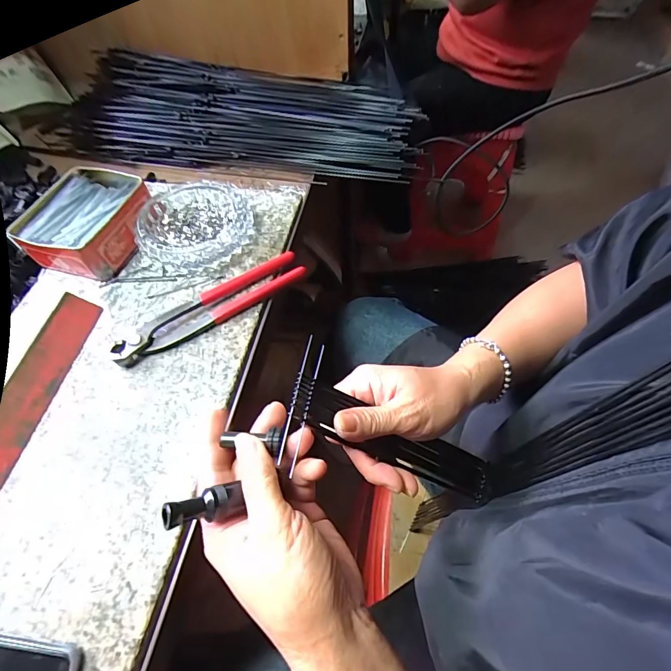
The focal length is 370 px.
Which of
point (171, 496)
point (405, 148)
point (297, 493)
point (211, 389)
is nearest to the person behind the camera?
point (297, 493)

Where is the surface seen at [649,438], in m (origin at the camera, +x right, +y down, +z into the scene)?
(0.162, 0.053, 0.193)

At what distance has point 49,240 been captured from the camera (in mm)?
399

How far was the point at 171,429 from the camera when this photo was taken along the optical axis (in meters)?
0.315

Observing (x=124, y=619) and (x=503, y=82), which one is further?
(x=503, y=82)

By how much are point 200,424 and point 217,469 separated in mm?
99

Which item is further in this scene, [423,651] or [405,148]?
[405,148]

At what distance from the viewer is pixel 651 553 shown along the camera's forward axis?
0.162m

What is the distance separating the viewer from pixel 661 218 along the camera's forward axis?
0.263 m

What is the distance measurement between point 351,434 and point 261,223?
30.9 centimetres

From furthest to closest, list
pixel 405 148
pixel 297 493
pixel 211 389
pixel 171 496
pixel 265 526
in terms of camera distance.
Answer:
pixel 405 148 > pixel 211 389 > pixel 171 496 > pixel 297 493 > pixel 265 526

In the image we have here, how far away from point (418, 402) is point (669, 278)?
17.2 cm

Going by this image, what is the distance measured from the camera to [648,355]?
216mm

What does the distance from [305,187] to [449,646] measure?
0.489 m

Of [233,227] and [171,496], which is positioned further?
[233,227]

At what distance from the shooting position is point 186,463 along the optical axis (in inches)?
11.86

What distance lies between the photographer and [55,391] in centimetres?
34.1

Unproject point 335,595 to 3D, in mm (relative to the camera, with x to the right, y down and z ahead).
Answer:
(0, 126, 182)

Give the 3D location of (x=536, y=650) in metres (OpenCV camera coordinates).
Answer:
(0.091, 0.143, 0.170)

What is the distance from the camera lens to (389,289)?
4.497 ft

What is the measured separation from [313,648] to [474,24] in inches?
45.40

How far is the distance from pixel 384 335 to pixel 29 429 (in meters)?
0.388

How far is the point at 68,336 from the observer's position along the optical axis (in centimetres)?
35.9
